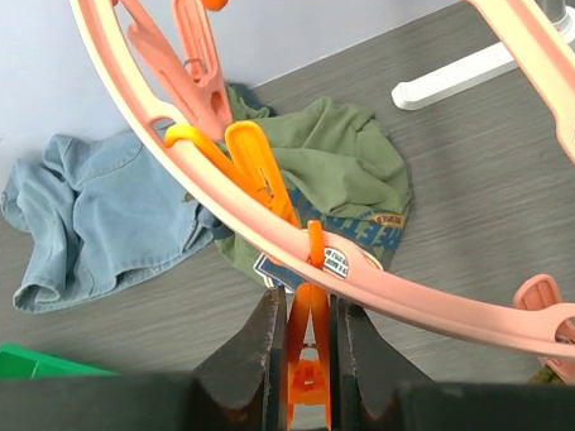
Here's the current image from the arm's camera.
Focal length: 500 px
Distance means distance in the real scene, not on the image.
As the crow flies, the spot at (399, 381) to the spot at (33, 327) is 82 cm.
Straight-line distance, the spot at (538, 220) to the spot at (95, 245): 59 cm.
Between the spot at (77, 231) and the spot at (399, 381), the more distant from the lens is the spot at (77, 231).
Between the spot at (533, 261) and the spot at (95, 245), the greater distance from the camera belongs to the spot at (95, 245).
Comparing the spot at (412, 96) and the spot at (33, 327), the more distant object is the spot at (33, 327).
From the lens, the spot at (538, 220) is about 48 cm away.
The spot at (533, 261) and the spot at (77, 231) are 63 cm apart.
